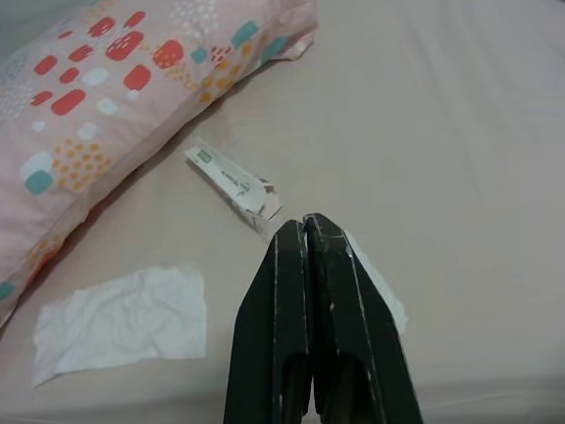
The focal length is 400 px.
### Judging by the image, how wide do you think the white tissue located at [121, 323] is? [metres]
About 0.091 metres.

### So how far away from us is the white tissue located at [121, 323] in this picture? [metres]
0.402 metres, roughly.

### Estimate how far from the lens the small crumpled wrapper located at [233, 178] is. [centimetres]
Its depth is about 43.0 centimetres.

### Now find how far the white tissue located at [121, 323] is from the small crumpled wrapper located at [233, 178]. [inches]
About 7.3 inches.

